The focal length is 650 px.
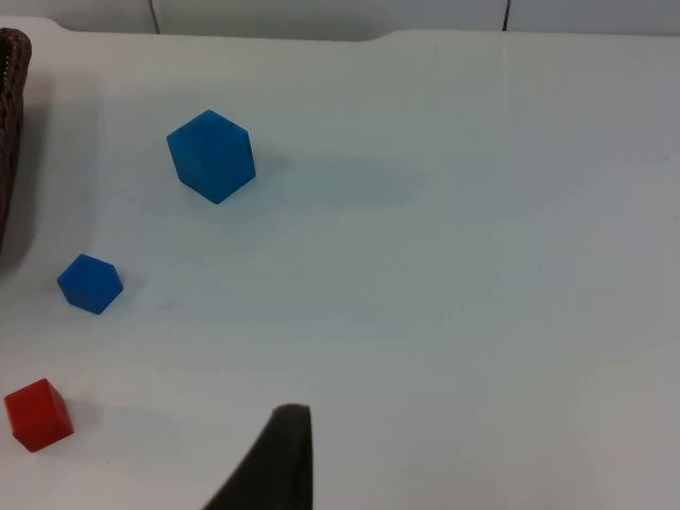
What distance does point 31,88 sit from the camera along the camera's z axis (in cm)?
67.4

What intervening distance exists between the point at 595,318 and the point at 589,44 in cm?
36.7

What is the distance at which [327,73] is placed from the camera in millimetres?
678

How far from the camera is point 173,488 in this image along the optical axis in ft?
1.31

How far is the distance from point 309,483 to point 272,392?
34.1 cm

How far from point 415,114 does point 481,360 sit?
28.2 centimetres

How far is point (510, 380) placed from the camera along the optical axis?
438 mm

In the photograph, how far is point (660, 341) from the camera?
1.491 feet

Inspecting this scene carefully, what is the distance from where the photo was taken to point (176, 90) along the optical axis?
66.4cm

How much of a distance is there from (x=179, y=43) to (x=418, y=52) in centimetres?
26.3

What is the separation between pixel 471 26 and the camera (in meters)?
0.72

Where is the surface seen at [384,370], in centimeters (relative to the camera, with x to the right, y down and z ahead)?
(3.1, 6.7, 44.7)

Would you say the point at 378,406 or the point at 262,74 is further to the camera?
the point at 262,74

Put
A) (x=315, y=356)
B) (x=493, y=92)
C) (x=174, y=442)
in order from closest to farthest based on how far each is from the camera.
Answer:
(x=174, y=442), (x=315, y=356), (x=493, y=92)

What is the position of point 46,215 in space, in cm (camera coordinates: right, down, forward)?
(-24.9, -5.0, 55.5)

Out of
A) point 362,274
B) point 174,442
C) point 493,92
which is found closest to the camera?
point 174,442

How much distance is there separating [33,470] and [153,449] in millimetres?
74

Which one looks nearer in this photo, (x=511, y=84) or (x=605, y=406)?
(x=605, y=406)

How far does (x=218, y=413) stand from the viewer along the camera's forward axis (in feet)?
1.41

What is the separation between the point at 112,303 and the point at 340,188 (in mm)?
211

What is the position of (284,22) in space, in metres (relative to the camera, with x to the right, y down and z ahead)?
(-0.062, -0.285, 0.741)

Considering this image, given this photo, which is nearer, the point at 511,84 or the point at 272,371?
the point at 272,371

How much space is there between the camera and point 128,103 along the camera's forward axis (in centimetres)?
65.4
